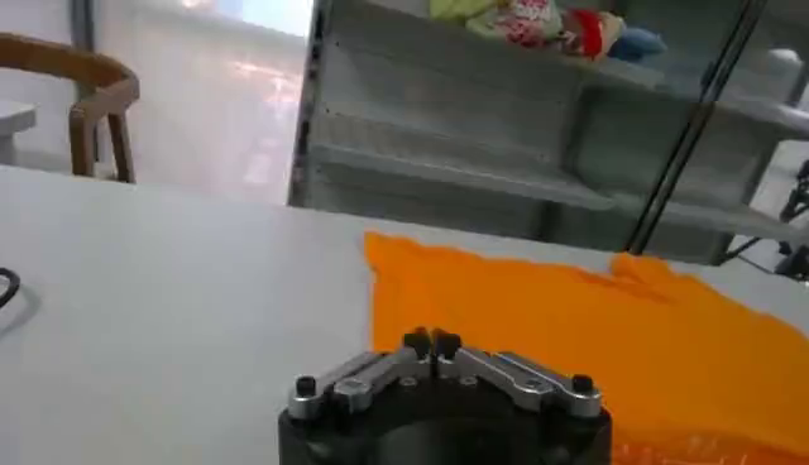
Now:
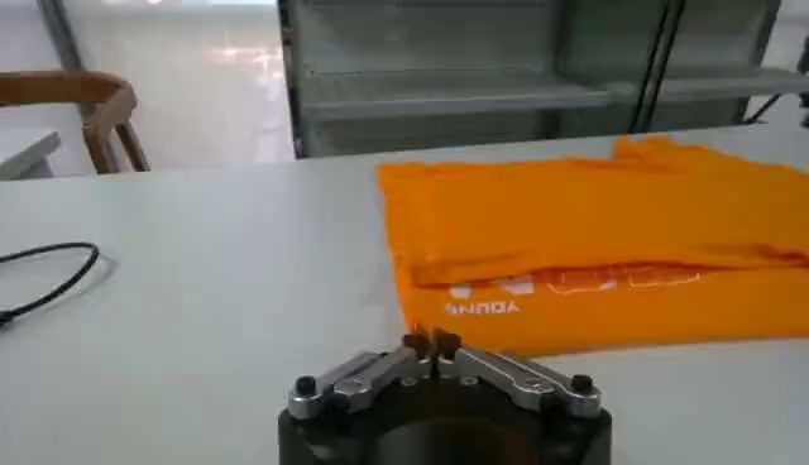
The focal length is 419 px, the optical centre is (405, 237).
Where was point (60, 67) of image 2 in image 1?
[70, 42]
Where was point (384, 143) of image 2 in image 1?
[382, 196]
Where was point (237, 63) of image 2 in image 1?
[251, 80]
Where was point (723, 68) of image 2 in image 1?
[717, 201]
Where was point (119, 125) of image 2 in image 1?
[112, 115]
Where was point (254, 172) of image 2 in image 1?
[244, 211]
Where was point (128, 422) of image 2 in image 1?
out of view
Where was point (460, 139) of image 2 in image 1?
[458, 209]
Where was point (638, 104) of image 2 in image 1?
[641, 219]
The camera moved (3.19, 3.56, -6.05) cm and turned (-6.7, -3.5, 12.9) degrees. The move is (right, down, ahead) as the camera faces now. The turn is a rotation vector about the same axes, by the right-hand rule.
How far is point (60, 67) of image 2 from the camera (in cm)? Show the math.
In image 1: (70, 42)
Lens distortion: small
Corrected for the turn = (70, 42) rotated by (6.7, 3.5, -12.9) degrees = (55, 70)
Parallax in x = 55 - 60 = -5 px, too small to triangulate
Depth ≈ 135.7 cm
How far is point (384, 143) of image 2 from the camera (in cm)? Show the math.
In image 1: (382, 196)
Lens distortion: small
Corrected for the turn = (382, 196) rotated by (6.7, 3.5, -12.9) degrees = (393, 150)
Parallax in x = 393 - 384 = 9 px, too small to triangulate
Depth ≈ 146.2 cm
